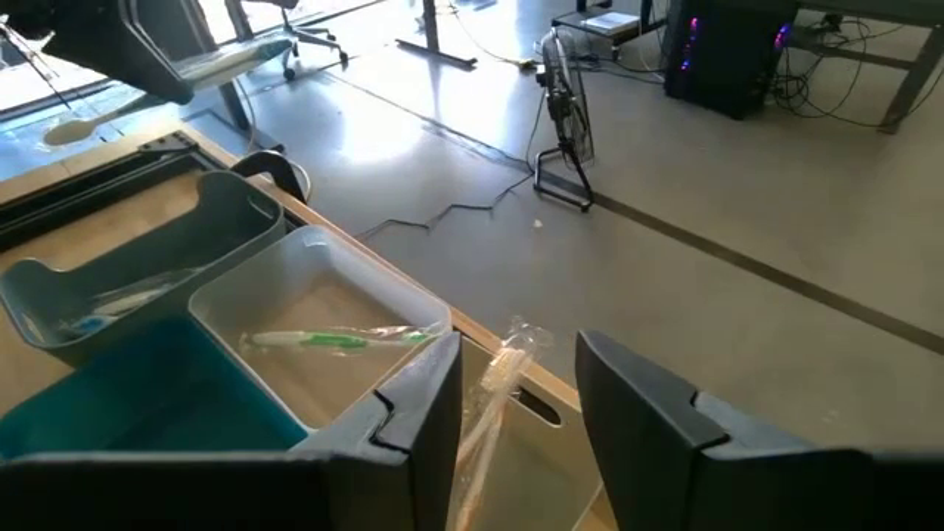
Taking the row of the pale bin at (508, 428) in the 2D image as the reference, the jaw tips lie above it.
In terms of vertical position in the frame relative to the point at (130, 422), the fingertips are further up.
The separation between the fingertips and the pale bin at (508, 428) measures 0.208 m.
